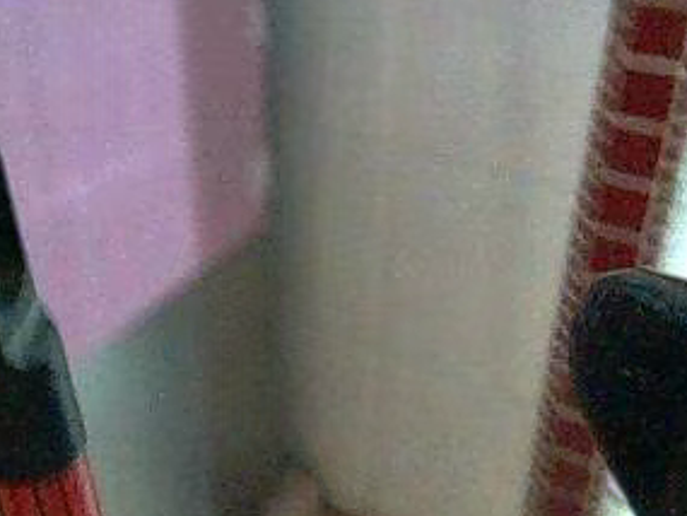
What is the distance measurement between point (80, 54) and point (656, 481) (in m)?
0.595

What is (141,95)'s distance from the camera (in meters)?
0.703

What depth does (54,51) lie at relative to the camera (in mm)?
606

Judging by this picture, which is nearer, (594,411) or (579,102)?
(594,411)

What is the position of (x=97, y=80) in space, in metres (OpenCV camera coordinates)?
(-0.168, -0.121, 0.653)

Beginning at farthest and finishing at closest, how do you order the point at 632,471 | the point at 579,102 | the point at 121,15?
1. the point at 579,102
2. the point at 121,15
3. the point at 632,471

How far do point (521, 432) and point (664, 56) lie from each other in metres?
0.397

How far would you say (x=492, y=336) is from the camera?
978 mm

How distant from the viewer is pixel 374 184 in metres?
0.975

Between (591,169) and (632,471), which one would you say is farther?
(591,169)

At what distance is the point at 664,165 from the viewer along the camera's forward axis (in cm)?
83.3

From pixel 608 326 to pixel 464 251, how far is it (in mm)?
861

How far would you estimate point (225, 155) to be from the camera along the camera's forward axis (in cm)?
82.9

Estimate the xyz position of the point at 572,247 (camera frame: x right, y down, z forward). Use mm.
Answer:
(198, -10, 899)

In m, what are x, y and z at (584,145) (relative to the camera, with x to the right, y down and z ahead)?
(0.200, -0.095, 0.860)

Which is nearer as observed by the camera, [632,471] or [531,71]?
[632,471]

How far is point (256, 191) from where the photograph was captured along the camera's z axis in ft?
2.925

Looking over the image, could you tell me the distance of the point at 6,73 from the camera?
573mm

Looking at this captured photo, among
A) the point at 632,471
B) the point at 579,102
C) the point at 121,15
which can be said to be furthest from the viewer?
the point at 579,102

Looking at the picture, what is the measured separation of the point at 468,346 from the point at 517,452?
4.79 inches

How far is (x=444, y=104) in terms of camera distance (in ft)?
2.972

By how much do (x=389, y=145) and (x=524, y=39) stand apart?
16.7 centimetres

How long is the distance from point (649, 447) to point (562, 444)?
3.010 ft
